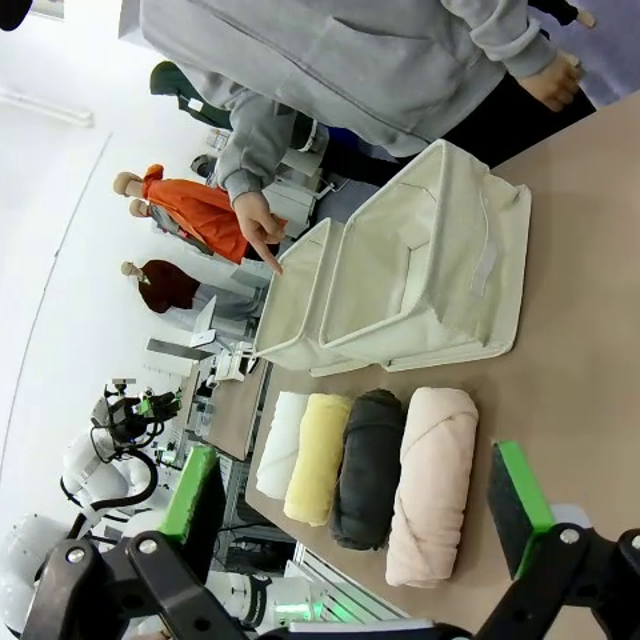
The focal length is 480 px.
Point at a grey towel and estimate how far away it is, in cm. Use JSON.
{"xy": [366, 467], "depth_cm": 58.9}
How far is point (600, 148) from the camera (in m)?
0.467
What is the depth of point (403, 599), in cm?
52.8
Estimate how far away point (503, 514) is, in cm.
12.1
